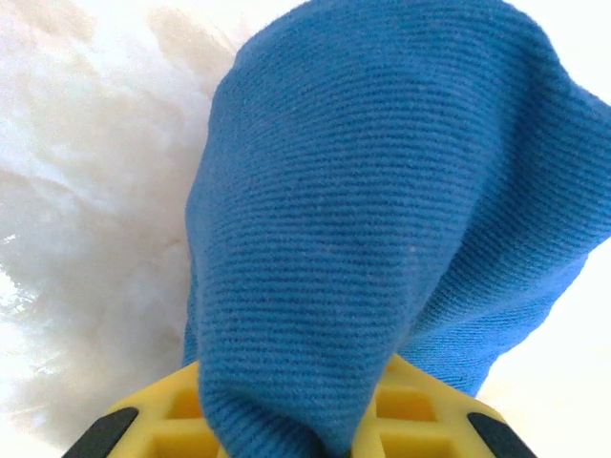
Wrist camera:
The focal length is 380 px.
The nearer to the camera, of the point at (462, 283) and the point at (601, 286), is the point at (462, 283).
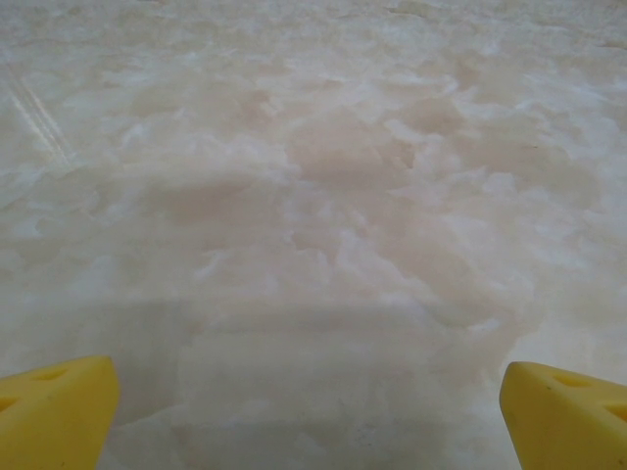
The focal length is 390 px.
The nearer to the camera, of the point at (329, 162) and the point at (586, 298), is the point at (586, 298).
